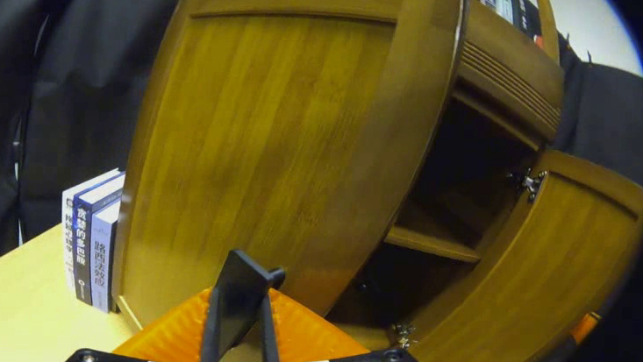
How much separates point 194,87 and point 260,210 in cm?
13.2

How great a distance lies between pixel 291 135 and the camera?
0.487ft

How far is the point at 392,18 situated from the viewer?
0.353ft

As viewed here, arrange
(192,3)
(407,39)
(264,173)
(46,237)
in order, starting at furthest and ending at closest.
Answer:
(46,237) → (192,3) → (264,173) → (407,39)

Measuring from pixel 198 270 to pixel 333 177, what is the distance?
0.143 meters

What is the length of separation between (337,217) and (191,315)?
0.269 feet

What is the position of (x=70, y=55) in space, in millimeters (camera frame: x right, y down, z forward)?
(-518, -312, 361)

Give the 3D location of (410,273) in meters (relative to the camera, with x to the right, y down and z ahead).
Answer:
(0.203, 0.222, 0.563)

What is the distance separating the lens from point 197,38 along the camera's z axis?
0.198 meters

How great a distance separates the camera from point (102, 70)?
435mm

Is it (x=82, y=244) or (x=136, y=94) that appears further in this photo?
(x=136, y=94)

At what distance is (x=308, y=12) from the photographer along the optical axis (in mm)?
134

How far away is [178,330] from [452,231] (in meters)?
0.485

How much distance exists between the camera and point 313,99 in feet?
0.462

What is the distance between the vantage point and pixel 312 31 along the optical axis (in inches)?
5.40

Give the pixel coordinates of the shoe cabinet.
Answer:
(494, 72)

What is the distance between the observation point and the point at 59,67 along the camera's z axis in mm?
354

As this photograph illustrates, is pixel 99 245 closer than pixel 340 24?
No
